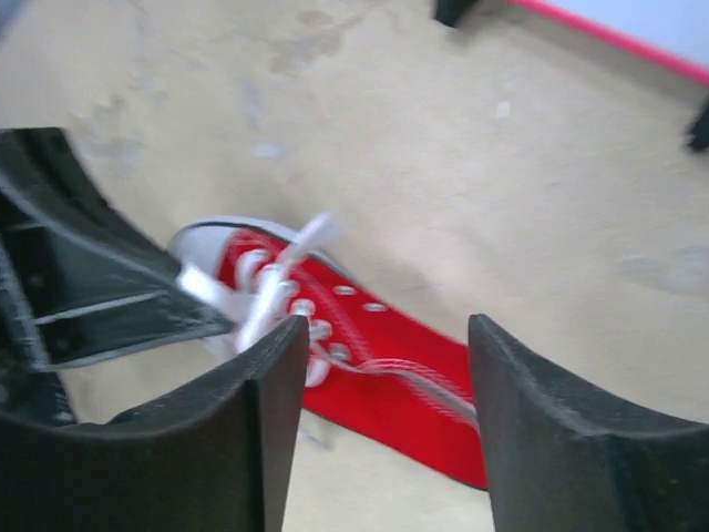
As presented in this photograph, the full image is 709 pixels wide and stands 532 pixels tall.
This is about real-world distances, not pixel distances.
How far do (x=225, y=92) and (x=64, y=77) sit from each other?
0.623 ft

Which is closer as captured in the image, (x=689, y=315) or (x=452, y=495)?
(x=689, y=315)

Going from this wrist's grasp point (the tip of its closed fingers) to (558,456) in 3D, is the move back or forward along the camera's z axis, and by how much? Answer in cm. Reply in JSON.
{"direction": "back", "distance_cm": 8.7}

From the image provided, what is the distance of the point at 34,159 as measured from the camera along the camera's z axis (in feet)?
0.69

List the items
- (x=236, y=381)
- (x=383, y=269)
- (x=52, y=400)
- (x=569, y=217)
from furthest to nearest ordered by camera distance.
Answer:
1. (x=52, y=400)
2. (x=383, y=269)
3. (x=569, y=217)
4. (x=236, y=381)

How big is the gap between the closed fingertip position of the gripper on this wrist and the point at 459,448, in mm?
119

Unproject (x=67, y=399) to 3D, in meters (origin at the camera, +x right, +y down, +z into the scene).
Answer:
(-0.223, 0.104, 0.388)

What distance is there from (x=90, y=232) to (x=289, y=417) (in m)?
0.14

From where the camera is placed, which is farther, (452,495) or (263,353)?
(452,495)

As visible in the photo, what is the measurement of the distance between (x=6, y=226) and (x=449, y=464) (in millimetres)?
222

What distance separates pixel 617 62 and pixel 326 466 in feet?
0.91

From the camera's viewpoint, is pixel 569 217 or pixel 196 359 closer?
pixel 569 217

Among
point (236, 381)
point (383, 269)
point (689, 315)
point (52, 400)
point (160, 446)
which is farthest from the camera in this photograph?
point (52, 400)

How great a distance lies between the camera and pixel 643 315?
0.22 meters

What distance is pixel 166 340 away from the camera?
222mm

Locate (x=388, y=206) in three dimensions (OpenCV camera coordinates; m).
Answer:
(0.021, -0.035, 0.289)

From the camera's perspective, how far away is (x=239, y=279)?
10.32 inches

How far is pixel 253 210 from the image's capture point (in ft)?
1.09

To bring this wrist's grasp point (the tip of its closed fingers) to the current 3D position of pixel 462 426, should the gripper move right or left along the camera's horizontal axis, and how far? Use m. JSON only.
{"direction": "right", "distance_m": 0.043}

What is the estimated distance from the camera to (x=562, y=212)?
244 mm

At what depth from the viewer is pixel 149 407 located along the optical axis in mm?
82

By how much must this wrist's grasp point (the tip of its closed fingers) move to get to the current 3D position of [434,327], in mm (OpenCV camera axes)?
(35, 17, 117)

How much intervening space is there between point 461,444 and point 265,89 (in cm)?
26.4

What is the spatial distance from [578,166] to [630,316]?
3.19 inches

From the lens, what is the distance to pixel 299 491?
0.29m

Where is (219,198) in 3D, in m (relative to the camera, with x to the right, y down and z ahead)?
(-0.094, -0.047, 0.348)

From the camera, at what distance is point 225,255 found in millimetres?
271
